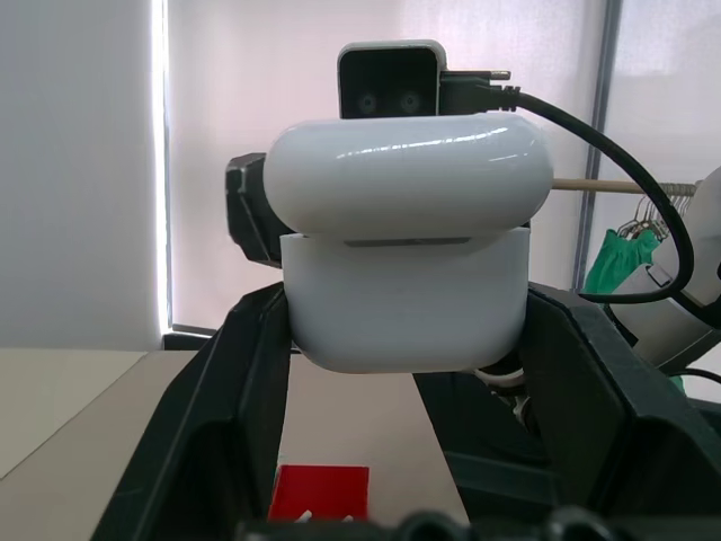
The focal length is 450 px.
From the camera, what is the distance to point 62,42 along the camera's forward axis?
0.86m

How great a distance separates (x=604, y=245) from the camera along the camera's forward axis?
1.00 m

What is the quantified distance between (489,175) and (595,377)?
0.112ft

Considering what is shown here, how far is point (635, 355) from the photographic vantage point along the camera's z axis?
0.07 m

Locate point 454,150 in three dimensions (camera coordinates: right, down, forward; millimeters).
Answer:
(15, -19, 70)

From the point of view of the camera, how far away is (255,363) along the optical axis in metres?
0.07

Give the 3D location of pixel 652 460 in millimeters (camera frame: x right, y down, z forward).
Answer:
(41, 27, 62)

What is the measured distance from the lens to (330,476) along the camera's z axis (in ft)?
1.10

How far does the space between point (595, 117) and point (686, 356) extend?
886mm

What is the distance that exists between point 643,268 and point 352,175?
0.31 meters

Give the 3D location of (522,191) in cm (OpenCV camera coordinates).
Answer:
(2.6, -1.3, 7.2)

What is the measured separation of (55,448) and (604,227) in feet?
3.73

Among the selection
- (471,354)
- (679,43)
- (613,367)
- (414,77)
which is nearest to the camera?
(613,367)

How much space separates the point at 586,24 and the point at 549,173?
1150 millimetres

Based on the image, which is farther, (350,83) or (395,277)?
(350,83)

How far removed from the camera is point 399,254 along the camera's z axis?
0.281 ft

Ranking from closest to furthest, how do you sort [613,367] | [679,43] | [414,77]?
[613,367] → [414,77] → [679,43]

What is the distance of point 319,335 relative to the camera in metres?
0.09

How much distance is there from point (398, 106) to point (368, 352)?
12.8 centimetres

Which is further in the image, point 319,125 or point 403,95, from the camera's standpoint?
point 403,95

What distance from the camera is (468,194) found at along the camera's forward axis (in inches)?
2.82

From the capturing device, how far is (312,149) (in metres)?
0.07

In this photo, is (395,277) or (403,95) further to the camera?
(403,95)
